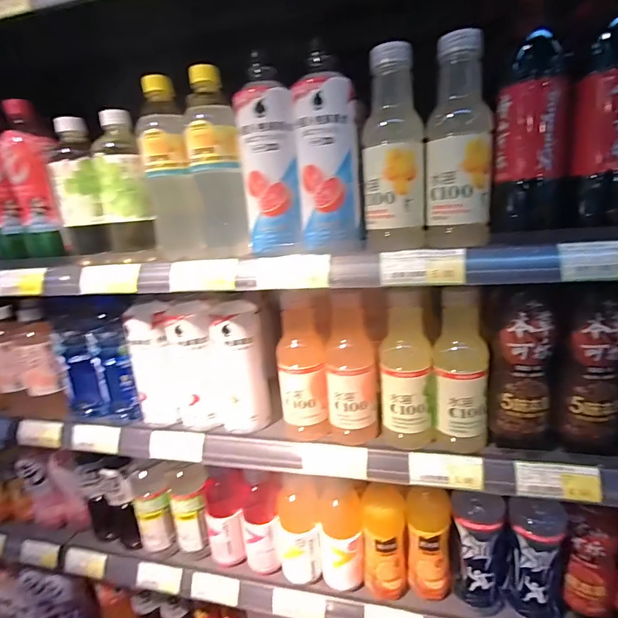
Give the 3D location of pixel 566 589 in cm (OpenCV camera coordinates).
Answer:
(35.7, 38.9, 52.1)

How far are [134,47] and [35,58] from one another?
16.5 cm

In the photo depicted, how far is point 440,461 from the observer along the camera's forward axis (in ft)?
1.557

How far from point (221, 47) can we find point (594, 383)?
27.36 inches

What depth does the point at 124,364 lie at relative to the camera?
0.592 m

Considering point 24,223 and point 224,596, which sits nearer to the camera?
point 24,223

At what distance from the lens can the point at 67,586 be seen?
2.724 ft

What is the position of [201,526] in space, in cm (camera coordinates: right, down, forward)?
(-18.3, 37.0, 66.7)

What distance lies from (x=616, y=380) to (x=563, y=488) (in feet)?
0.442

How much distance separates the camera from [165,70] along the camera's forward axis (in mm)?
631

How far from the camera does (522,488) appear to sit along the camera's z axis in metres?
0.443

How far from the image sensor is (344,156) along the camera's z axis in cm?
41.7

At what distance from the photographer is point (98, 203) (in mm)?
514

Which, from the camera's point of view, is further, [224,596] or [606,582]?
[224,596]

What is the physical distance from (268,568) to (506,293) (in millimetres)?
569

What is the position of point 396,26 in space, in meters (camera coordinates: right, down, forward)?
(0.127, -0.404, 0.566)

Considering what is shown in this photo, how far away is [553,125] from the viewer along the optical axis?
356 millimetres

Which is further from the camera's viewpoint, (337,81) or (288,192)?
(288,192)

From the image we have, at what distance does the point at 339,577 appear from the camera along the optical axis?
606mm

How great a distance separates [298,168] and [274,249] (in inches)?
3.69

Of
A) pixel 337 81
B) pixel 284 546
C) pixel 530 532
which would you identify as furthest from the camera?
pixel 284 546

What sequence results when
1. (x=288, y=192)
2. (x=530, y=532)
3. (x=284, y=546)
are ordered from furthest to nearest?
(x=284, y=546) → (x=530, y=532) → (x=288, y=192)

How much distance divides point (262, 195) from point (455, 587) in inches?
24.01
